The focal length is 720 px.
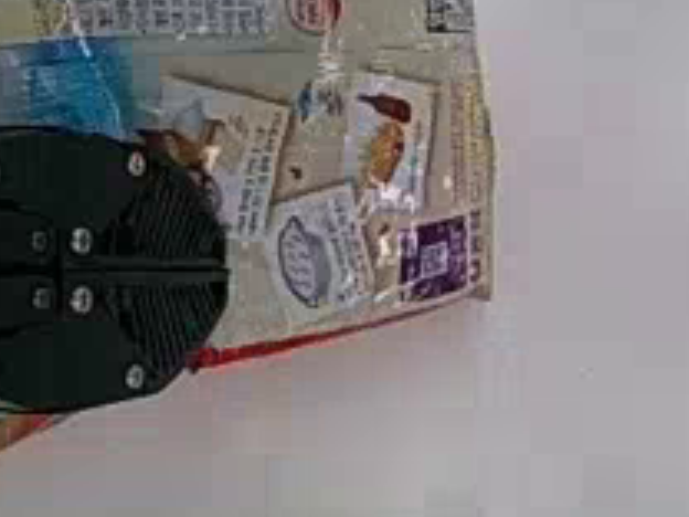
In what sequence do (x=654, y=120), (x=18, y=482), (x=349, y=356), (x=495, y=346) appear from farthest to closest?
(x=654, y=120) → (x=495, y=346) → (x=349, y=356) → (x=18, y=482)

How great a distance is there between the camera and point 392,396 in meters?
0.279

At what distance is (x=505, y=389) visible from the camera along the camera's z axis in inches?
12.21

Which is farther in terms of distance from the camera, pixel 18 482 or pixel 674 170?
pixel 674 170

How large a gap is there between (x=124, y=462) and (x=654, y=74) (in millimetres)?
333

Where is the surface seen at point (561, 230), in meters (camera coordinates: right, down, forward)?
(0.104, -0.014, 0.336)

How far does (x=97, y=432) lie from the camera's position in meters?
0.223

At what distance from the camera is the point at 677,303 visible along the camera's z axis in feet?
1.257

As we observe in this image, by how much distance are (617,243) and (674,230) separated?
0.053 metres

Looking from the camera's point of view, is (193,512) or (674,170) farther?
(674,170)

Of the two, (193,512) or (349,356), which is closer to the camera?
(193,512)

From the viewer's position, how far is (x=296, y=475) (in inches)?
10.04

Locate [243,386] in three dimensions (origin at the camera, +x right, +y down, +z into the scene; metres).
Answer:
(-0.033, 0.043, 0.247)

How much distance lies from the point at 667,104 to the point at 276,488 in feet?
0.990

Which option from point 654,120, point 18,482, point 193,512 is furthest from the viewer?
point 654,120

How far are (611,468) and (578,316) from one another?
8.0 cm

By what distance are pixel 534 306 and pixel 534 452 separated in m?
0.066

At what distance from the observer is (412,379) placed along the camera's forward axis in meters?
0.284

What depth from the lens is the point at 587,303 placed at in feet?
1.126

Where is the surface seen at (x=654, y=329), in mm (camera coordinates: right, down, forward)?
(167, 39, 370)

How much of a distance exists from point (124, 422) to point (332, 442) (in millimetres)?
74

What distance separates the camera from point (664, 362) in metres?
0.373

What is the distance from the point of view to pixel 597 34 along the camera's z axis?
0.363m
